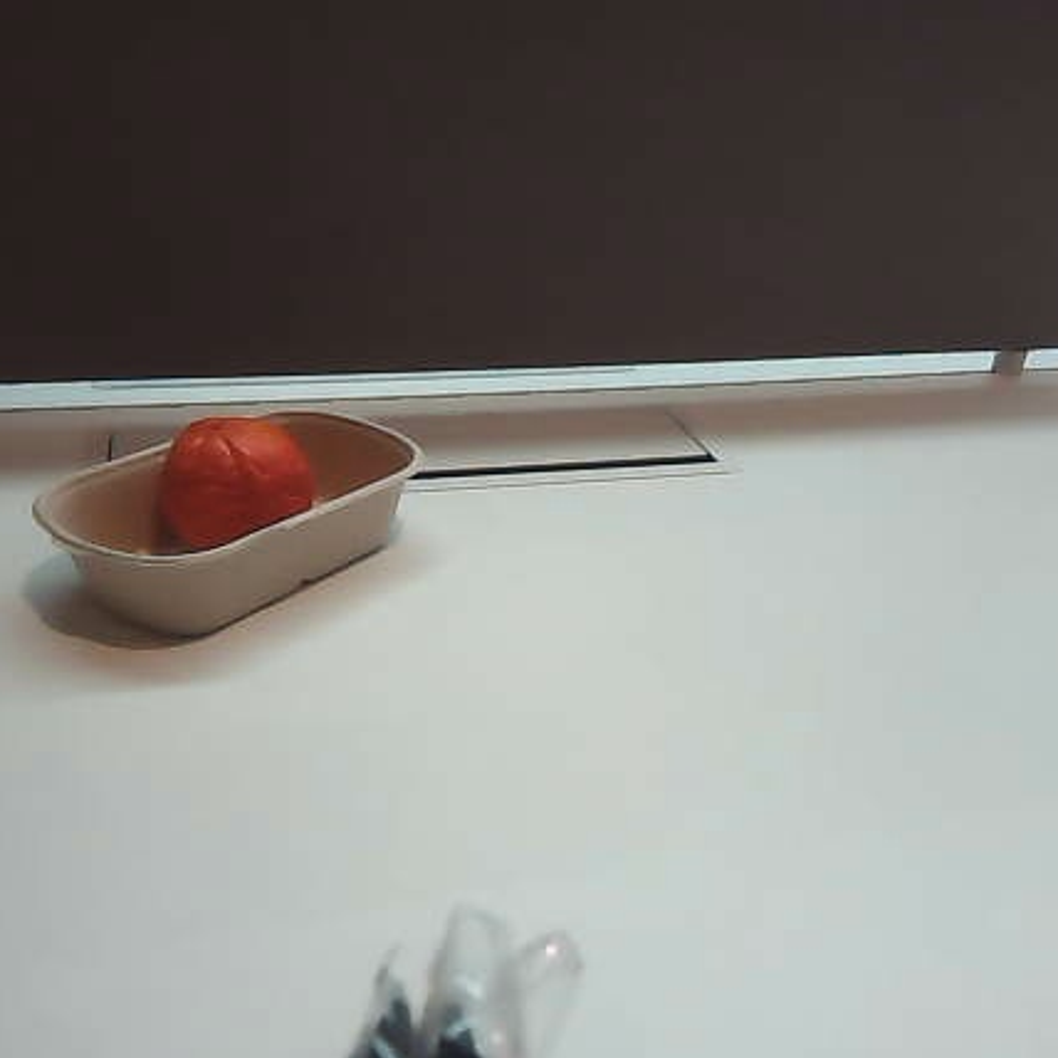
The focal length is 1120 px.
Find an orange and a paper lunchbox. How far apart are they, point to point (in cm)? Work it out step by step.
Orange: pixel (236, 478), depth ≈ 52.4 cm
Paper lunchbox: pixel (265, 567), depth ≈ 51.5 cm
Offset in the image plane ≈ 4.5 cm
Depth offset = 52.4 - 51.5 = 0.9 cm
Distance = sqrt(offset in the image plane^2 + depth offset^2) = sqrt(4.5^2 + 0.9^2) = 4.6 cm
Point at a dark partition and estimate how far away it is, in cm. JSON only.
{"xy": [458, 174], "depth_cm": 70.0}
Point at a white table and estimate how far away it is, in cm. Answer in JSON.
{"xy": [829, 745], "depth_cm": 46.6}
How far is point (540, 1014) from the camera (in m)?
0.34
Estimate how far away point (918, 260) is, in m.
0.82
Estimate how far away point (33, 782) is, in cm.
41.8
